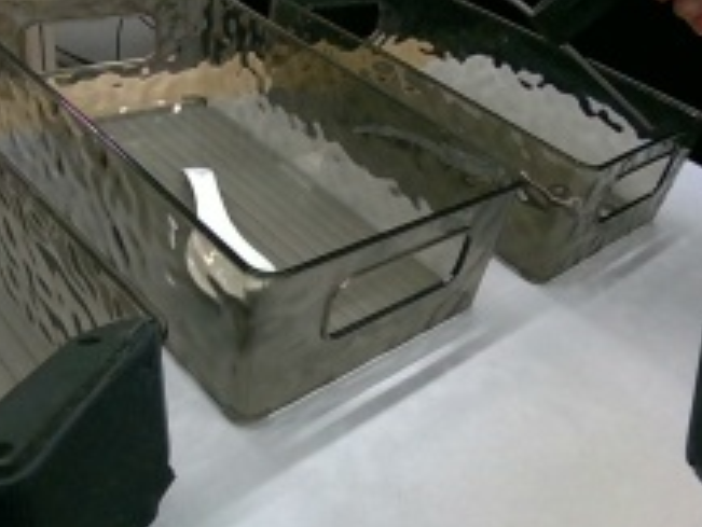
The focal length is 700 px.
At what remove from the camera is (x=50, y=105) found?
0.307m

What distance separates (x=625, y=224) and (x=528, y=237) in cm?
9.5

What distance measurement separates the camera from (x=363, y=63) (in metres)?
0.432

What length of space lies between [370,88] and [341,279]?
0.155 metres

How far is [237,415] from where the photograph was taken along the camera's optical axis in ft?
0.891

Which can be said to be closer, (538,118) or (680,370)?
(680,370)

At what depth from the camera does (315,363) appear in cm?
28.0

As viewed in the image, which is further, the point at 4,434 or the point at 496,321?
the point at 496,321

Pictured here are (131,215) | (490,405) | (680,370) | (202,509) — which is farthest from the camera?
(680,370)

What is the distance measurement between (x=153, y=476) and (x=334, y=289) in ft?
0.548

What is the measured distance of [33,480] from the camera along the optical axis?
0.208ft

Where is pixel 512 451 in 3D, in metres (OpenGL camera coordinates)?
(0.068, -0.079, -0.288)

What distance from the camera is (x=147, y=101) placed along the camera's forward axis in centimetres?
46.5

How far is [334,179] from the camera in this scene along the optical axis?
0.418m

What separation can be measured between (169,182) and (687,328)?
0.990ft

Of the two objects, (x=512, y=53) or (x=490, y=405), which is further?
(x=512, y=53)

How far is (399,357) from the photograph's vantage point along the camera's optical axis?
32.1cm

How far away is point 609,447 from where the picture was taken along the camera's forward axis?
11.78 inches

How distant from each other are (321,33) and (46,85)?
197 mm

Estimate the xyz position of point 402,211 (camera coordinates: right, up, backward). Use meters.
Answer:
(0.029, 0.028, -0.383)

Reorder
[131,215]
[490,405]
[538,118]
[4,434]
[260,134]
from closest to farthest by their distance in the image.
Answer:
[4,434], [131,215], [490,405], [260,134], [538,118]

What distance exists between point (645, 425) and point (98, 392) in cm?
29.4

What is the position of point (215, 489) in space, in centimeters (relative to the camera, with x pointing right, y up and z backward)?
(-4.8, -8.1, -24.8)
